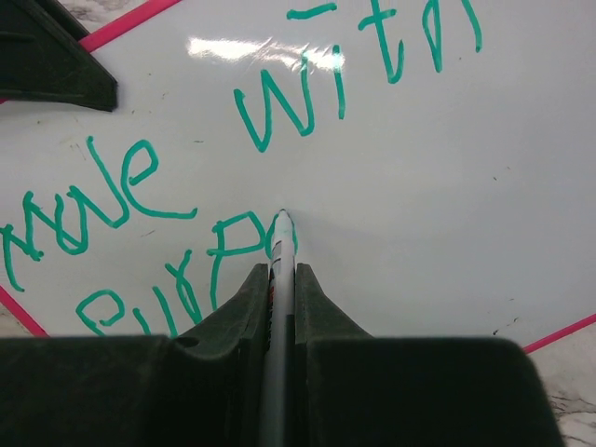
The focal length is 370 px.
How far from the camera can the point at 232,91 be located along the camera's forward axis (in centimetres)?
16.1

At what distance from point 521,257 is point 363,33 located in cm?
15.1

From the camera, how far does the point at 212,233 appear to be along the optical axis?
18.3 centimetres

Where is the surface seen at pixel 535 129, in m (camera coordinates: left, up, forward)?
(-0.118, 0.048, 0.182)

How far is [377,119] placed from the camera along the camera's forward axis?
0.172m

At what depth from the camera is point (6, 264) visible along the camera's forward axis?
0.178m

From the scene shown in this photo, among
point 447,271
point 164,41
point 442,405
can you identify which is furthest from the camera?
point 447,271

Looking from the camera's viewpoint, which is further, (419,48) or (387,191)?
(387,191)

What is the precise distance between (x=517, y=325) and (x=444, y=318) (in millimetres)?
51

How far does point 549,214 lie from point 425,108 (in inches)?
3.84

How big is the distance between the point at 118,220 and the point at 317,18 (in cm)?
12.9

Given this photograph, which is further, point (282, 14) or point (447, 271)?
point (447, 271)

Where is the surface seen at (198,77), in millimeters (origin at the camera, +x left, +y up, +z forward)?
(44, 64, 157)

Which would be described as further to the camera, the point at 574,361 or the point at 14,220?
the point at 574,361

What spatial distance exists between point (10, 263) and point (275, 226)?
0.132 m

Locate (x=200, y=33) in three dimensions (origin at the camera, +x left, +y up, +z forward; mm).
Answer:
(42, 81, 152)

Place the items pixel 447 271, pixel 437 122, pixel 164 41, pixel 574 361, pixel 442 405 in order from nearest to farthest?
1. pixel 442 405
2. pixel 164 41
3. pixel 437 122
4. pixel 447 271
5. pixel 574 361

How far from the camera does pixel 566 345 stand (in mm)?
257

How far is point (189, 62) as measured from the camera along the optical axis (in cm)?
15.5

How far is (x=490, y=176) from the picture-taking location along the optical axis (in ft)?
0.619

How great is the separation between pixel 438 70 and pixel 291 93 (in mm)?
68

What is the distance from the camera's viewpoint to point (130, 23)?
152 millimetres

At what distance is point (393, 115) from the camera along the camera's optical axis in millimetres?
172
